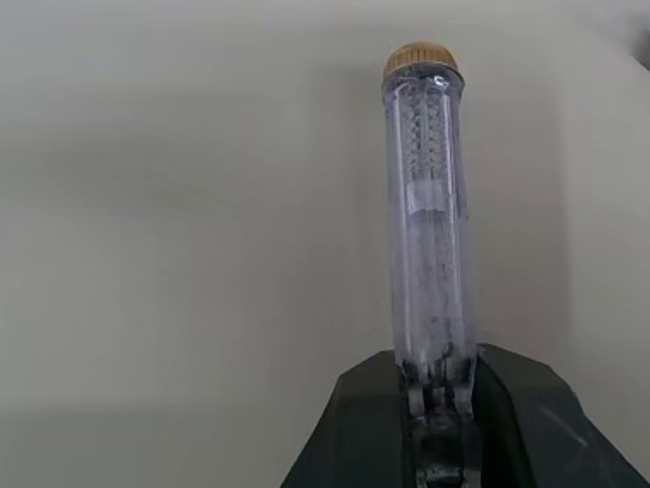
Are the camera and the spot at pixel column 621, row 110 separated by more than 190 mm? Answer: no
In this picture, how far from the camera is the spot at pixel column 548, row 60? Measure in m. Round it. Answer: approx. 0.12 m
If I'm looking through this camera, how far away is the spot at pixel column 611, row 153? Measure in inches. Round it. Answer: approx. 5 in
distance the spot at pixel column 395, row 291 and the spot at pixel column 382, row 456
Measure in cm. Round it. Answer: approx. 3 cm
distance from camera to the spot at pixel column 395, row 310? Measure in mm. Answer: approx. 94 mm
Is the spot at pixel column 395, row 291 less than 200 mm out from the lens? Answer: yes
